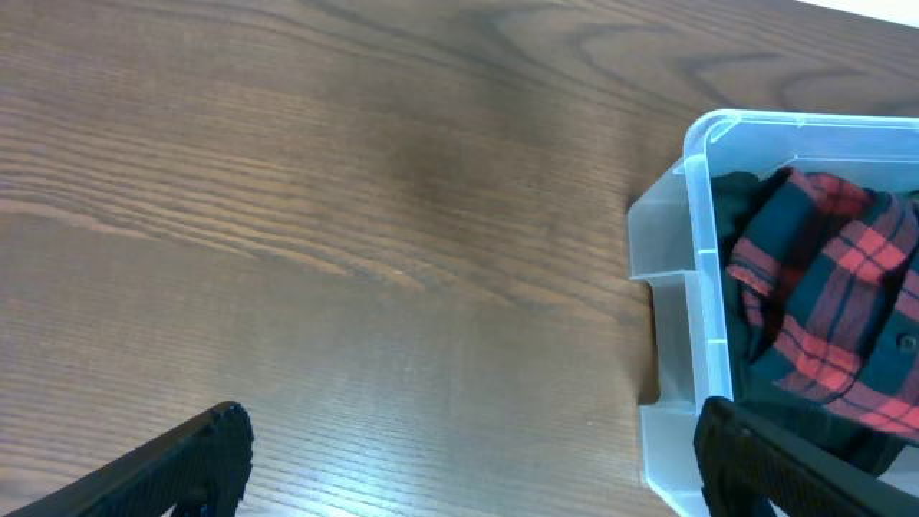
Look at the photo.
Does the end effector have to travel left to line up with the plaid garment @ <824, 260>?
a: No
b: Yes
-> a
In the image, to point at the dark cloth @ <866, 447>, up or down for the end effector?
a: up
b: down
-> b
How far past the fingertips, in the pointing direction, is the dark cloth @ <866, 447>?
a: 6.6 inches
b: 12.0 inches
-> a
how far is the container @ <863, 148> in front of gripper along the direction its pointing
a: 18.9 inches
b: 9.2 inches
-> b
Estimate the left/right move needed to align the gripper with the dark cloth @ <866, 447>.
a: left 11.4 inches
b: right 11.4 inches
-> b
